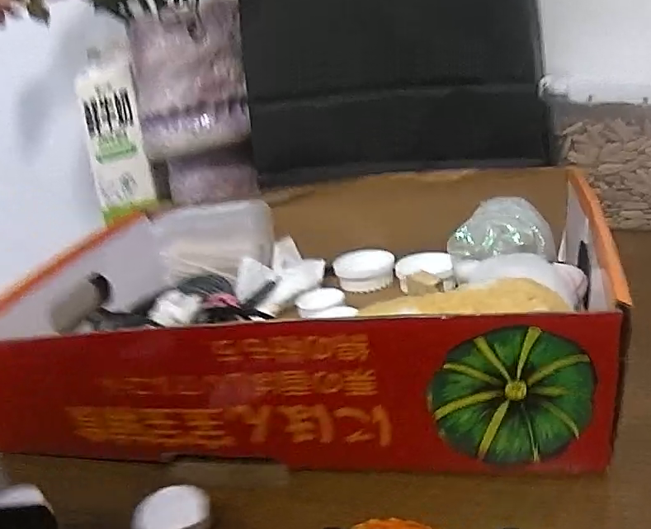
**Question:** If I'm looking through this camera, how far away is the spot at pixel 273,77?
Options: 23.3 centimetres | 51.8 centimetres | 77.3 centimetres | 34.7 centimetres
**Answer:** 51.8 centimetres

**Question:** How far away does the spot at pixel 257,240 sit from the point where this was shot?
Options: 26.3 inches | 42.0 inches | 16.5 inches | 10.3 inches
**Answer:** 16.5 inches

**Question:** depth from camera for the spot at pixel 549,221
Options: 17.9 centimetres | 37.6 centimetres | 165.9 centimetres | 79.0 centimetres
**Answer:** 37.6 centimetres

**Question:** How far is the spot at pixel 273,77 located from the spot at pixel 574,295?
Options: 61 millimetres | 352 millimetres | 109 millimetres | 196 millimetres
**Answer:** 352 millimetres

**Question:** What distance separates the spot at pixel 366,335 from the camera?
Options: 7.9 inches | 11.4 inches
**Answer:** 7.9 inches

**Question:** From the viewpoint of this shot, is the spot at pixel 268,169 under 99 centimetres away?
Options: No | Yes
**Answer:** Yes

